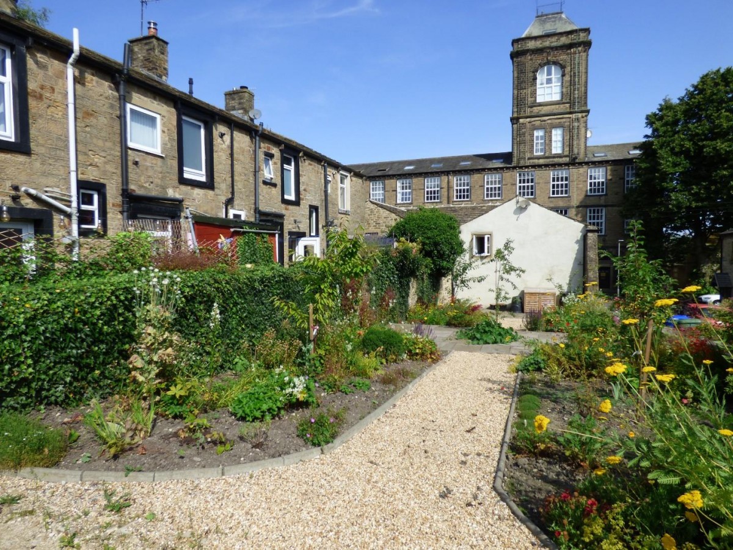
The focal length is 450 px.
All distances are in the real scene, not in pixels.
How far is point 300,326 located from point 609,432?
4533mm

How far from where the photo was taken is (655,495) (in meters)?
3.25

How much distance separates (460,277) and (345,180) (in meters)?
7.72

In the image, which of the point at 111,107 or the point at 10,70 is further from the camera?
the point at 111,107

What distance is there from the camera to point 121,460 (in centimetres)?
452

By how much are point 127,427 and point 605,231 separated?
40321mm

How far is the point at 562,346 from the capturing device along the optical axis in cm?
854

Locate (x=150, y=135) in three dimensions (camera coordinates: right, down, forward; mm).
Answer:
(-5373, -3473, 11211)

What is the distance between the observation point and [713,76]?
29.5m

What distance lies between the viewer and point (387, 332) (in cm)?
905

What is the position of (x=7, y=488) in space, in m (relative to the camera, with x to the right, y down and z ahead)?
(-3.24, 1.93, 4.07)

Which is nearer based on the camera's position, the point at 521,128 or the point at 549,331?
the point at 549,331

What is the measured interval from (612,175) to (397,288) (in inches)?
1240

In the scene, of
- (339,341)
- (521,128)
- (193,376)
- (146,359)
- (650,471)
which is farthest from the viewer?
(521,128)

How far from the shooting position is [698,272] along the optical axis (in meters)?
29.5

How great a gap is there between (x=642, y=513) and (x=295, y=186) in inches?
648

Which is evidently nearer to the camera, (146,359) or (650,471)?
(650,471)

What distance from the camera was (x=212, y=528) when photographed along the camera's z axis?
360 cm

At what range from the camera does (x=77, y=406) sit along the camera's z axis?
554 cm

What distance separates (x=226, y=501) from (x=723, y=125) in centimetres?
3553

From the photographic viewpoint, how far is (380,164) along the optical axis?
161 ft

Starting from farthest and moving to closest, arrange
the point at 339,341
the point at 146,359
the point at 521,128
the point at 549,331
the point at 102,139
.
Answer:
the point at 521,128 → the point at 549,331 → the point at 102,139 → the point at 339,341 → the point at 146,359

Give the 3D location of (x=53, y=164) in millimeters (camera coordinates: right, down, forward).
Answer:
(-6020, -2120, 8664)
